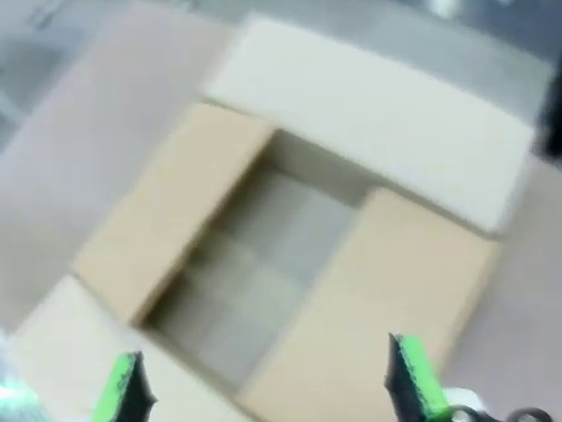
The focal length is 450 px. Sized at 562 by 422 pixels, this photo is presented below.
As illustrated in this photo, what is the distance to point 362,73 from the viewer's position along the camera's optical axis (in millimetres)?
450

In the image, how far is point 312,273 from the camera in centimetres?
49.8

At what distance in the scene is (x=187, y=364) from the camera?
0.40m

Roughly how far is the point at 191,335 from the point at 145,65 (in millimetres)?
449

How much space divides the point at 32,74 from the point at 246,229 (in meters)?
2.04

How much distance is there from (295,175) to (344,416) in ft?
0.97

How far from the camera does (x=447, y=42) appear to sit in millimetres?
1638

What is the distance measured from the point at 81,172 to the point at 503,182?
56.5cm

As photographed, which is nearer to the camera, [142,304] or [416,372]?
[416,372]

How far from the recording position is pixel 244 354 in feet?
1.56

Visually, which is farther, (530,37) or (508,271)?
(530,37)

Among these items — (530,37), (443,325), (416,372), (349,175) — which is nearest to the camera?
(416,372)

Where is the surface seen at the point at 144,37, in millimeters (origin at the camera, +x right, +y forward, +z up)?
(-233, 725, 309)

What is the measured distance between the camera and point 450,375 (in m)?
0.43

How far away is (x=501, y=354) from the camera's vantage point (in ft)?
1.39

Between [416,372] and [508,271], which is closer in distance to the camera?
[416,372]

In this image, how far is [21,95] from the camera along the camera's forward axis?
6.381ft

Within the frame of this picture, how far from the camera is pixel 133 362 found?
13.4 cm

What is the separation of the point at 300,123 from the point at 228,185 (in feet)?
0.33

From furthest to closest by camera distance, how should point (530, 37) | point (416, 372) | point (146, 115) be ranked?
point (530, 37) → point (146, 115) → point (416, 372)

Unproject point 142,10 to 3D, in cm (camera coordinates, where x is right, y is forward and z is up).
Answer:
(-25.2, 75.8, 38.1)

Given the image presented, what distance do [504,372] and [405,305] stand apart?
16.5 cm

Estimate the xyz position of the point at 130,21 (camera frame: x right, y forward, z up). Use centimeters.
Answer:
(-27.0, 75.3, 35.7)
